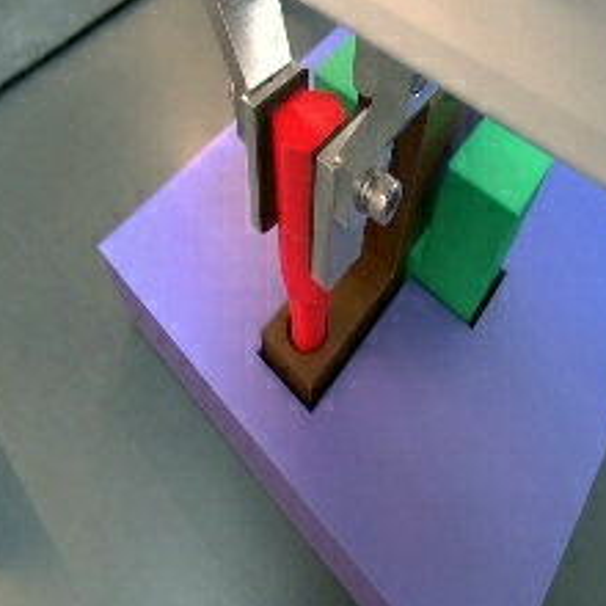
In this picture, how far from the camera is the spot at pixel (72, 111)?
355 mm
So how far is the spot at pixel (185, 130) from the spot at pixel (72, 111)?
102 mm
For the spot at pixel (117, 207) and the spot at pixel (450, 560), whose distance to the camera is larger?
the spot at pixel (117, 207)
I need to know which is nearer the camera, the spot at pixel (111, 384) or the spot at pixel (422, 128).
the spot at pixel (422, 128)
